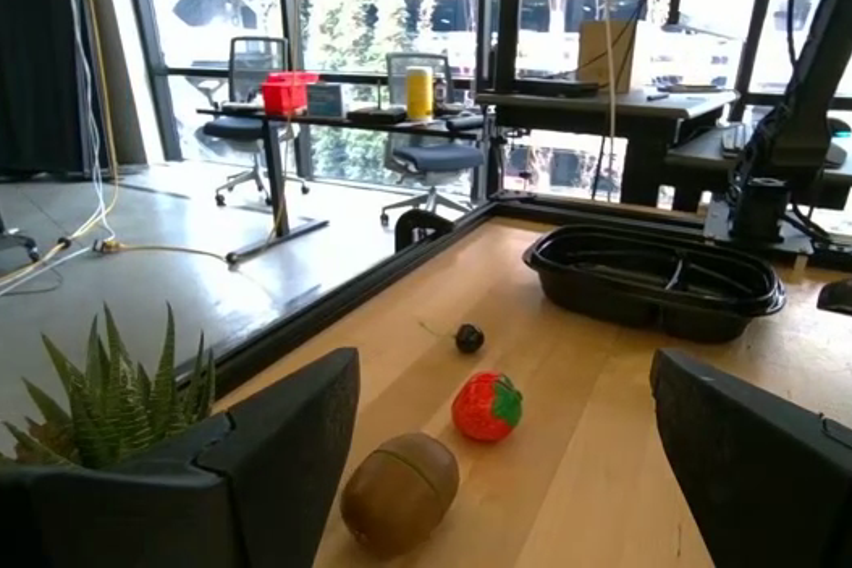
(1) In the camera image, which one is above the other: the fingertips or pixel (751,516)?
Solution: the fingertips
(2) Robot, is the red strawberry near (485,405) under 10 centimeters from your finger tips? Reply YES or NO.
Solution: NO
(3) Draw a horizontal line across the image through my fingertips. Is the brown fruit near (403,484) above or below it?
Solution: below
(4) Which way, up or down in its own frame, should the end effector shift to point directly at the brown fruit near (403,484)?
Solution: down
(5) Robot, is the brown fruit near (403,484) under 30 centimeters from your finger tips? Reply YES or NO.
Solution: YES
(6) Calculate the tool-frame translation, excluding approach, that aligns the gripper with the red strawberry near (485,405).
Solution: 0.5 centimeters to the right, then 13.1 centimeters down
